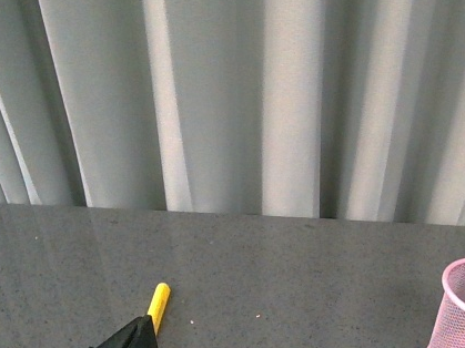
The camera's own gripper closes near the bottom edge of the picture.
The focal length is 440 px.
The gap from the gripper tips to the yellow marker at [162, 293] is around 409 mm.
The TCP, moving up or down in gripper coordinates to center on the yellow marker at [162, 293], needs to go 220 mm down.
